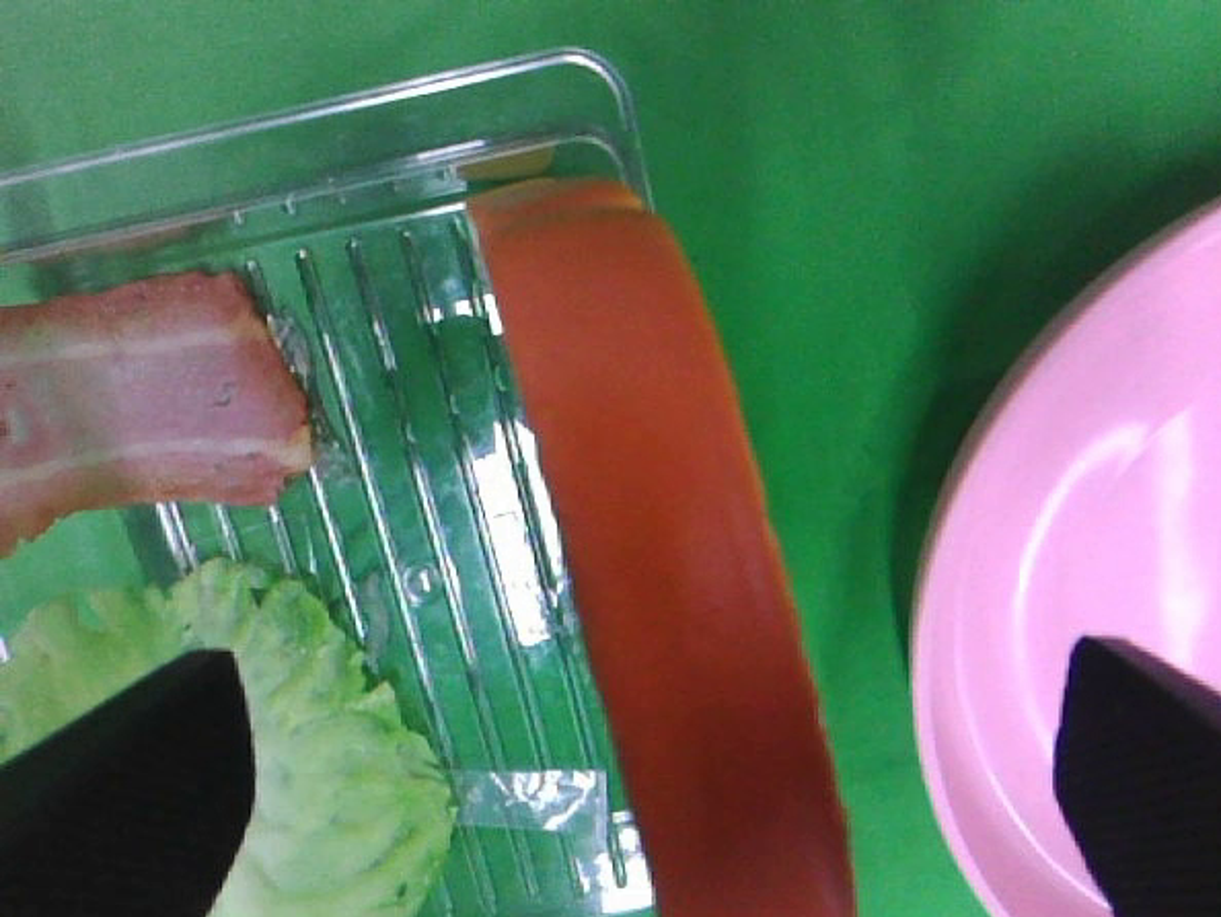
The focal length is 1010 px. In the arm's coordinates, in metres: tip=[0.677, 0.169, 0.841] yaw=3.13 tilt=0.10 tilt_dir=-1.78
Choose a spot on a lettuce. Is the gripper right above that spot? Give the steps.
Lettuce: pixel (344, 841)
Spot straight below the gripper: (652, 715)
Offset right in the image ≈ -0.065 m
Offset up in the image ≈ -0.088 m
Image right, in the arm's axes = (cos(yaw), sin(yaw)) = (cos(3.13), sin(3.13)) = (-1.000, 0.012)
Image up, in the arm's axes = (-sin(yaw), cos(yaw)) = (-0.012, -1.000)
Move = offset right × image right + offset up × image up = -0.065 × (-1.000, 0.012) + (-0.088) × (-0.012, -1.000) = (0.066, 0.087) m
New position = tip + move = (0.677, 0.169) + (0.066, 0.087) = (0.743, 0.256) m
Distance to move = √(0.066² + 0.087²) = 0.109 m
Lined up (within 0.02 m)? 0.109 ≥ 0.02, so no
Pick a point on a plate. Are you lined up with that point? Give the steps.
Plate: pixel (1131, 494)
Spot straight below the gripper: (652, 715)
Offset right in the image ≈ 0.109 m
Offset up in the image ≈ -0.005 m (measured parallel to the ground, though from here the point appears above the landing spot)
Image right, in the arm's axes = (cos(yaw), sin(yaw)) = (cos(3.13), sin(3.13)) = (-1.000, 0.012)
Image up, in the arm's axes = (-sin(yaw), cos(yaw)) = (-0.012, -1.000)
Move = offset right × image right + offset up × image up = 0.109 × (-1.000, 0.012) + (-0.005) × (-0.012, -1.000) = (-0.109, 0.006) m
New position = tip + move = (0.677, 0.169) + (-0.109, 0.006) = (0.568, 0.175) m
Distance to move = √((-0.109)² + 0.006²) = 0.109 m
Lined up (within 0.02 m)? 0.109 ≥ 0.02, so no
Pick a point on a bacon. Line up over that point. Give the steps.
Bacon: pixel (149, 389)
Spot straight below the gripper: (652, 715)
Offset right in the image ≈ -0.103 m
Offset up in the image ≈ 0.014 m
Image right, in the arm's axes = (cos(yaw), sin(yaw)) = (cos(3.13), sin(3.13)) = (-1.000, 0.012)
Image up, in the arm's axes = (-sin(yaw), cos(yaw)) = (-0.012, -1.000)
Move = offset right × image right + offset up × image up = -0.103 × (-1.000, 0.012) + 0.014 × (-0.012, -1.000) = (0.103, -0.015) m
New position = tip + move = (0.677, 0.169) + (0.103, -0.015) = (0.780, 0.154) m
Distance to move = √(0.103² + (-0.015)²) = 0.104 m
Lined up to begin with (within 0.02 m)? 0.104 ≥ 0.02, so no
